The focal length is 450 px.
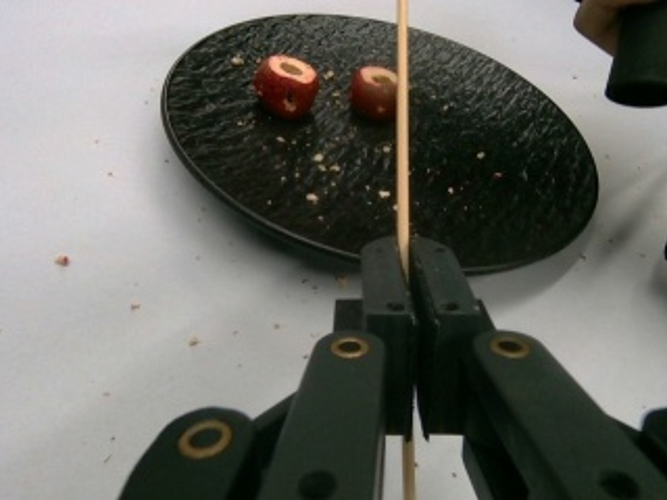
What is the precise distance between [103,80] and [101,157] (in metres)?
0.064

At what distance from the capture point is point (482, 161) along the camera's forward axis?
22.4 centimetres

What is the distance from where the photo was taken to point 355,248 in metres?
0.154

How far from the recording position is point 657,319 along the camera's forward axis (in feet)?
0.599

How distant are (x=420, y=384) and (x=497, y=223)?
122 millimetres

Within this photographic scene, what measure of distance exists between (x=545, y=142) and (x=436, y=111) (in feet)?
0.199

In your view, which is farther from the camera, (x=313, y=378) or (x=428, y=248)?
(x=428, y=248)

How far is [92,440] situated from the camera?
124mm

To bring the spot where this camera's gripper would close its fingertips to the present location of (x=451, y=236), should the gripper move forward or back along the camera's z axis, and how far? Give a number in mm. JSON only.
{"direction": "forward", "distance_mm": 63}

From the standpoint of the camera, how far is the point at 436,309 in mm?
75

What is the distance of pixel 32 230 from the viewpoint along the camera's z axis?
16.8cm

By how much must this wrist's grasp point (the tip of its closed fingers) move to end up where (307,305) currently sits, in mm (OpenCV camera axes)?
(-25, 12, 50)

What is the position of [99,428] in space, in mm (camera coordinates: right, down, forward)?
(-64, 49, 126)

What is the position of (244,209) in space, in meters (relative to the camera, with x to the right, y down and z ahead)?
(-0.030, -0.014, 0.157)

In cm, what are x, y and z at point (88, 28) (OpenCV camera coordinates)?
(-14.3, -13.0, 27.1)

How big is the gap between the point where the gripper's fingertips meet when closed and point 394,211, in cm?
7.7

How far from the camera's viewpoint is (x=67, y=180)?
18.7 cm

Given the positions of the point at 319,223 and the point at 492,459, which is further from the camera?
the point at 319,223

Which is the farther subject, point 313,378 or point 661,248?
point 661,248

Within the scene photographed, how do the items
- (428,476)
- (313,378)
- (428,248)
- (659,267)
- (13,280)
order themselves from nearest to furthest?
1. (313,378)
2. (428,248)
3. (428,476)
4. (13,280)
5. (659,267)

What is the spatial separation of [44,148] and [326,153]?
0.120 m

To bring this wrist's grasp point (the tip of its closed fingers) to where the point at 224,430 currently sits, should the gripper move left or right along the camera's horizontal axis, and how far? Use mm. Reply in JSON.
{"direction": "left", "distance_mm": 30}

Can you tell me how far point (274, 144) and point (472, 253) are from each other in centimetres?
9.9

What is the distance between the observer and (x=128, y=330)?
5.78 inches

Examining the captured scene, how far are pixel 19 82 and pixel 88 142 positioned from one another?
60 mm

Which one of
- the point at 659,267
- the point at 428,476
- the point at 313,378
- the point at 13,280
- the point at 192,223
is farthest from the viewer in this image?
the point at 659,267

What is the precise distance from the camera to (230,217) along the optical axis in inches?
7.33
